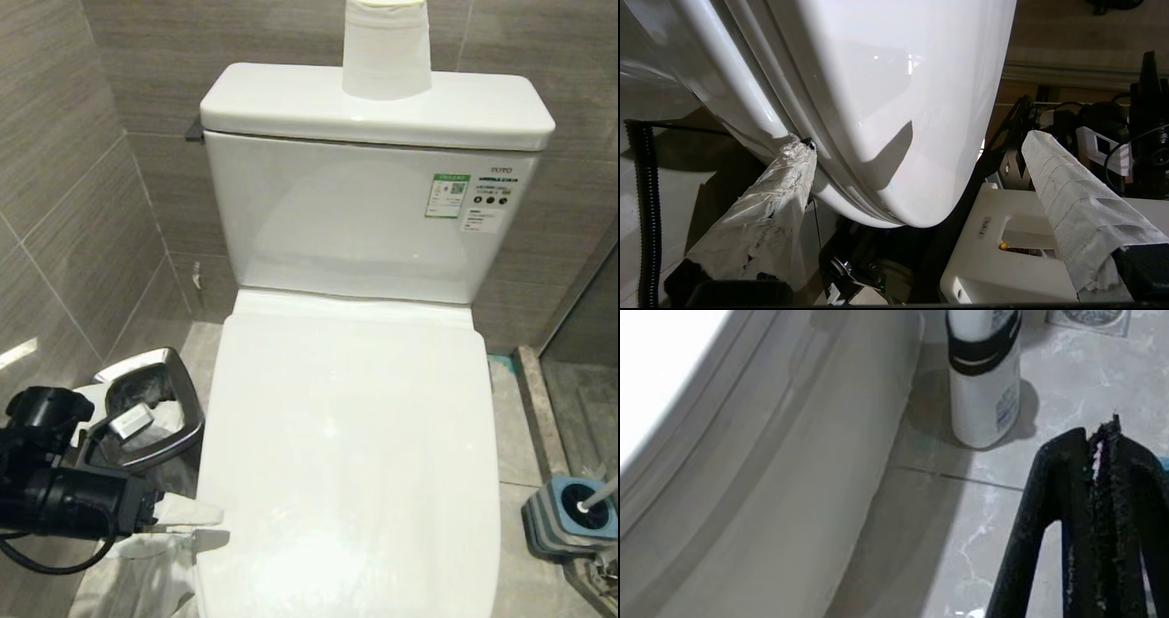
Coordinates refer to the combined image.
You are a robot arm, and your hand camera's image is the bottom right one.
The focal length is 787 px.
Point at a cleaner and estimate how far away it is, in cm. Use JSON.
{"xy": [983, 342], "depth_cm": 70.3}
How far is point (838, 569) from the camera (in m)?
0.766
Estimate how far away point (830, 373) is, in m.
0.665
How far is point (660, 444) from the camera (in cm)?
35.4
